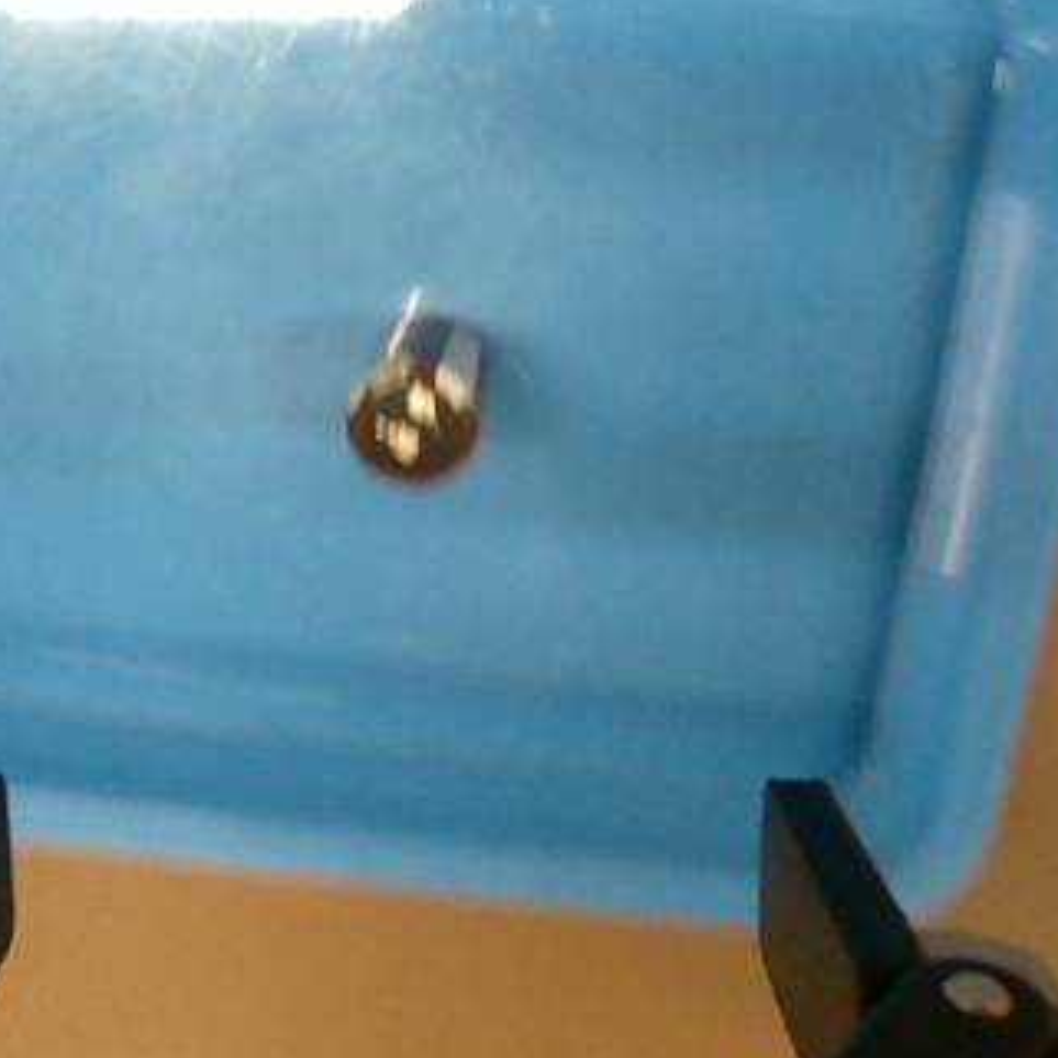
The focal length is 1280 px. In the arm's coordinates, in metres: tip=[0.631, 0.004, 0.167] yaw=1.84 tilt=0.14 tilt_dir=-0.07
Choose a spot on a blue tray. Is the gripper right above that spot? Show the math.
Blue tray: pixel (100, 103)
Spot straight below the gripper: (456, 462)
Offset right in the image ≈ -0.085 m
Offset up in the image ≈ 0.092 m
Image right, in the arm's axes = (cos(yaw), sin(yaw)) = (cos(1.84), sin(1.84)) = (-0.266, 0.964)
Image up, in the arm's axes = (-sin(yaw), cos(yaw)) = (-0.964, -0.266)
Move = offset right × image right + offset up × image up = -0.085 × (-0.266, 0.964) + 0.092 × (-0.964, -0.266) = (-0.066, -0.106) m
New position = tip + move = (0.631, 0.004) + (-0.066, -0.106) = (0.565, -0.102) m
Length of the move = √((-0.066)² + (-0.106)²) = 0.125 m
Lined up (within 0.02 m)? 0.125 ≥ 0.02, so no
